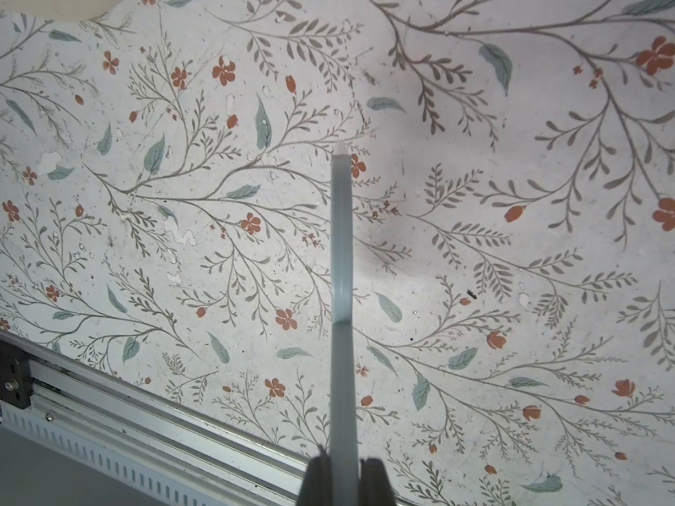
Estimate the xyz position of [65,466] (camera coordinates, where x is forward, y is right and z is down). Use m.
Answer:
(0.440, -0.324, 0.239)

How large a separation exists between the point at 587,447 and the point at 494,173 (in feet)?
0.615

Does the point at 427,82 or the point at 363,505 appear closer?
the point at 363,505

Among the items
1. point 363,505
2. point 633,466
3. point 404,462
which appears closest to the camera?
point 363,505

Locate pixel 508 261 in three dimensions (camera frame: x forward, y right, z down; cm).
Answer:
(22.8, 10.7, 0.5)

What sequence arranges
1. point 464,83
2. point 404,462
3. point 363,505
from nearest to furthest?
point 363,505 < point 464,83 < point 404,462

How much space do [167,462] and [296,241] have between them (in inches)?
10.82

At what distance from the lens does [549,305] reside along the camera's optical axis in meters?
0.227

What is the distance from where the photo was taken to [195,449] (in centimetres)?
36.3

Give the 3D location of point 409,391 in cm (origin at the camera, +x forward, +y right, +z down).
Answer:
(27.4, 5.5, 9.8)

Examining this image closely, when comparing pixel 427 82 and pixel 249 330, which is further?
pixel 249 330

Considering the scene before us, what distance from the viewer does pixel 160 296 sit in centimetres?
32.5

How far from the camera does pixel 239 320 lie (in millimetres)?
305

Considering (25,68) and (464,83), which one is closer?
(464,83)

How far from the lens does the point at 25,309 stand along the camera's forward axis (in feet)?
1.259

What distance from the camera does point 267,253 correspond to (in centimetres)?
28.0

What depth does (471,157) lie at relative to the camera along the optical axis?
22.0cm

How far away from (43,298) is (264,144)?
0.287m

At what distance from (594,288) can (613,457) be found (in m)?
0.116

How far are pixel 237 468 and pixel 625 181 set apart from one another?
376 mm

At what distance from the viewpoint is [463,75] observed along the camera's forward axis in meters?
0.211

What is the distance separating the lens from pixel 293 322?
0.289m

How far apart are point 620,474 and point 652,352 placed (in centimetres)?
8.9
